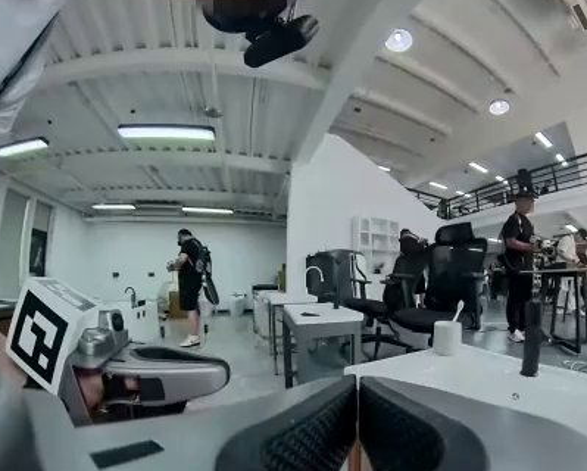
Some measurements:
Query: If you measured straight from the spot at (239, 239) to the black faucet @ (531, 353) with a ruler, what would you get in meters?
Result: Somewhere around 6.29 metres.
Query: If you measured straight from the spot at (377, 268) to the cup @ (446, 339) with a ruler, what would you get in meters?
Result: Somewhere around 3.88 metres.
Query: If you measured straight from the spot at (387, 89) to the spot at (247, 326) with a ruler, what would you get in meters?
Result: Somewhere around 7.51 metres.
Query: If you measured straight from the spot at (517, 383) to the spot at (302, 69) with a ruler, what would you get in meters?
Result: Somewhere around 2.54 metres.
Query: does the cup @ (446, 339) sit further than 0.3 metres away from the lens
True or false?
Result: true
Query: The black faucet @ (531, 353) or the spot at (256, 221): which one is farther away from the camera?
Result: That's the spot at (256, 221).
